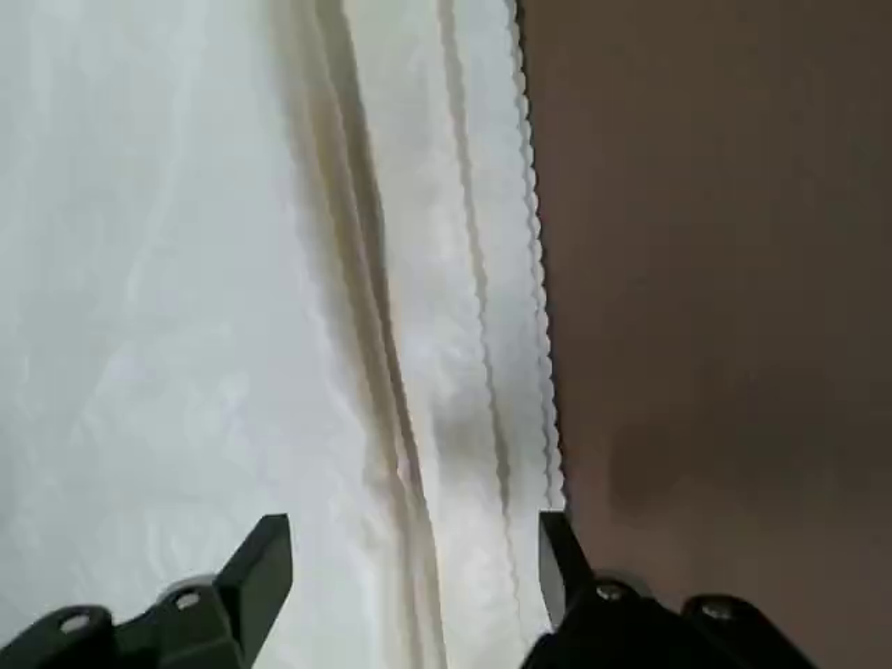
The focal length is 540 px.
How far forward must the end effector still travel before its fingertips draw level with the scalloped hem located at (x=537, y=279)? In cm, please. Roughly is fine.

I'd say 2 centimeters.

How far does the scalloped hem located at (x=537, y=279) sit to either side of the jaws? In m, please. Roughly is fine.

0.04 meters to the right, more or less.

